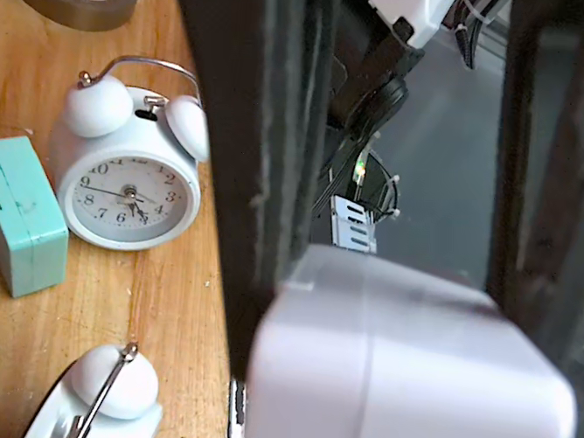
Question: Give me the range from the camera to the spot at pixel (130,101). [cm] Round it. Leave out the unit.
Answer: 32

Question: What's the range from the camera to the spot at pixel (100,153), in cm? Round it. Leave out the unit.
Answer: 31

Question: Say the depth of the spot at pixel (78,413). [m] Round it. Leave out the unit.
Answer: 0.23

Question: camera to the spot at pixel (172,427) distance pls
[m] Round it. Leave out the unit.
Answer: 0.33

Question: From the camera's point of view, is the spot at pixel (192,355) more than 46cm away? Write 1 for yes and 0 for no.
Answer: 0

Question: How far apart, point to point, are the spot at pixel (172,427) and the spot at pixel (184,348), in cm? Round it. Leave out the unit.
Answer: 5

